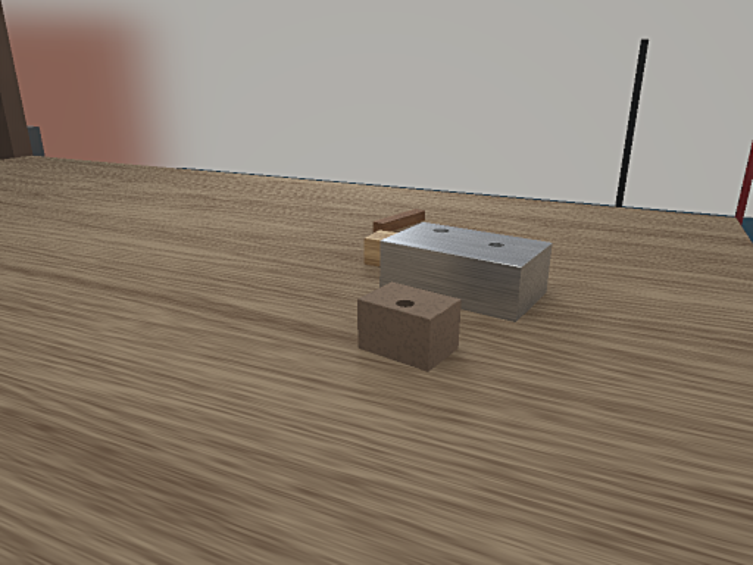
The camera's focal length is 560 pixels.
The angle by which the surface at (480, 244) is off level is 0 degrees.
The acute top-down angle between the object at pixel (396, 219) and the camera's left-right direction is 50 degrees.
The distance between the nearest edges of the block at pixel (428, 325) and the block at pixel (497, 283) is 6.6 cm.
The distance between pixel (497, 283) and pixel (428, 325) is 11.2 cm.
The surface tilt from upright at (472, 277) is 0 degrees.
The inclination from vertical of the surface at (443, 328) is 0 degrees.
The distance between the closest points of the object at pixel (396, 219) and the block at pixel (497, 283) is 13.1 cm.
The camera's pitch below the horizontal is 21 degrees.
